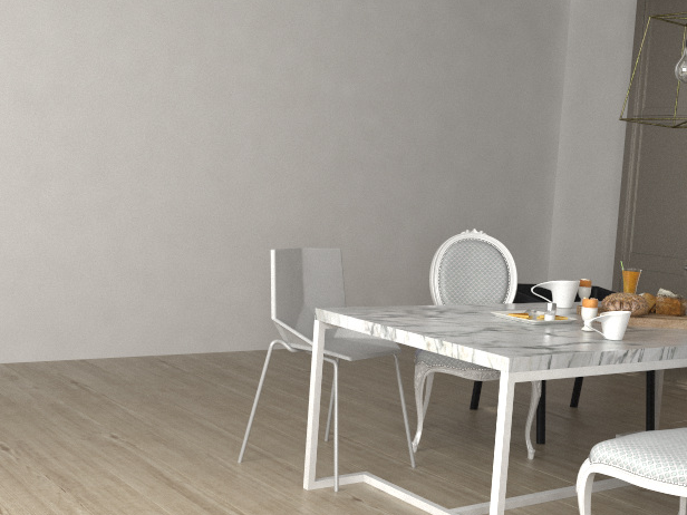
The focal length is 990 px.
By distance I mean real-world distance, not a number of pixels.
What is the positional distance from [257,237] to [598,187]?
2442mm

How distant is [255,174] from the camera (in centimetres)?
551

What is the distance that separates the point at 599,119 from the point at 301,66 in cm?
218

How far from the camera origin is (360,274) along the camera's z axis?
236 inches

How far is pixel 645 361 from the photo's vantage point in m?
2.73

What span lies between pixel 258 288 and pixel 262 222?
371 mm

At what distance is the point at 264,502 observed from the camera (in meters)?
3.01

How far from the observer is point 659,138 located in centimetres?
556

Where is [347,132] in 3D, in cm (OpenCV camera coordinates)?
(2, -74, 582)

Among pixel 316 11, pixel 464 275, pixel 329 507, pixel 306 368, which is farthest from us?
pixel 316 11

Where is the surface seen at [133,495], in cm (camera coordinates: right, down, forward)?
(-63, 72, 300)

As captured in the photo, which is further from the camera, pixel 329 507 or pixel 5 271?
pixel 5 271

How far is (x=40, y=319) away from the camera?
16.1 ft

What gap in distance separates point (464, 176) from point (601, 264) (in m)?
1.11

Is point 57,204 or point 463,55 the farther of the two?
point 463,55

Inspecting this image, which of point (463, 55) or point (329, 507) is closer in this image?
point (329, 507)

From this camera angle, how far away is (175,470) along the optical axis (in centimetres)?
327

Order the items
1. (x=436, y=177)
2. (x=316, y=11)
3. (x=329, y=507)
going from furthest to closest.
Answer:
(x=436, y=177) > (x=316, y=11) > (x=329, y=507)

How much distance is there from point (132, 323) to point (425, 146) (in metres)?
2.16

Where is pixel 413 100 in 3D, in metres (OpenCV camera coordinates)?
(0.43, -0.97, 6.08)

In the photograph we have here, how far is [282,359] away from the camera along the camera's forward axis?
5.39 meters

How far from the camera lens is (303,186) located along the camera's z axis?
18.7ft

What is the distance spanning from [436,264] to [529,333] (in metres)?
1.16
